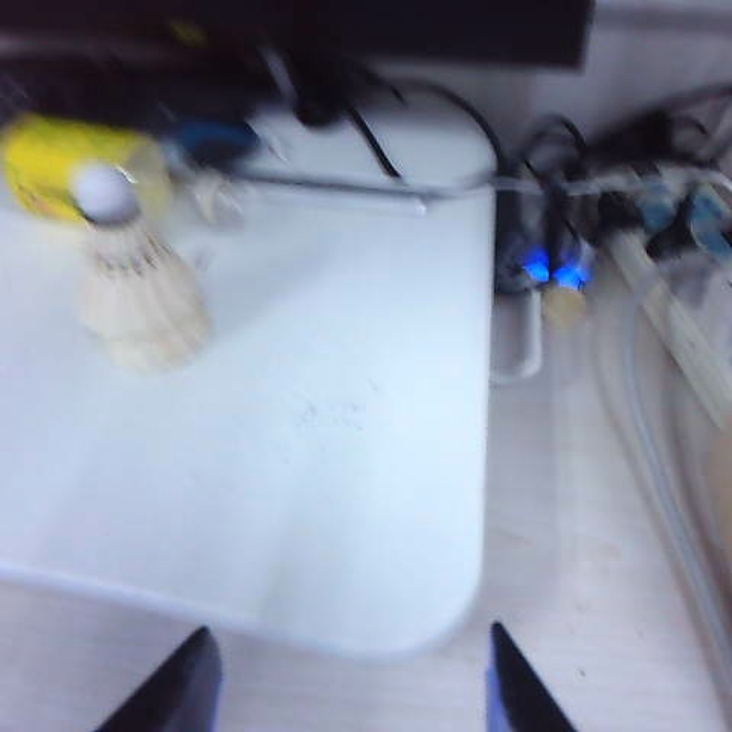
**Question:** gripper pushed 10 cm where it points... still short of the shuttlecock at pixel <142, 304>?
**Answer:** yes

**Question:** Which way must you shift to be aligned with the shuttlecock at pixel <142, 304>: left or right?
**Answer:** left

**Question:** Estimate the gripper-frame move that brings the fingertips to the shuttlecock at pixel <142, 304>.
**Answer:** left 14.6 cm / down 8.4 cm / forward 26.6 cm

